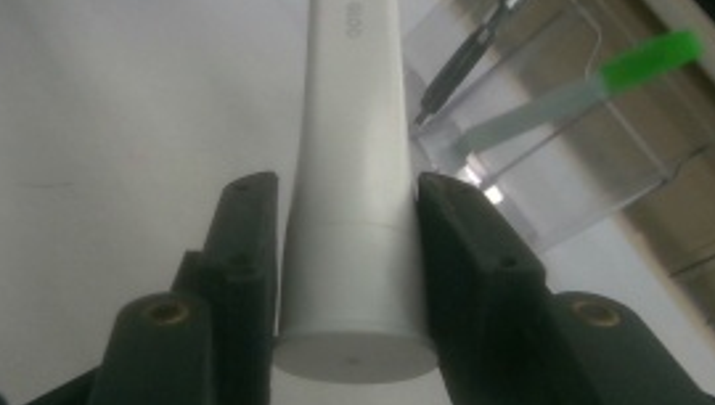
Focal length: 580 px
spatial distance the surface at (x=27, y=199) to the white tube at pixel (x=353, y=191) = 0.11 m
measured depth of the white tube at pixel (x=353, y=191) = 0.09 m
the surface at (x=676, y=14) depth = 1.34 m
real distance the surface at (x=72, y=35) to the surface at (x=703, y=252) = 1.50 m
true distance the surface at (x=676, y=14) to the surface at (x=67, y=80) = 1.46 m
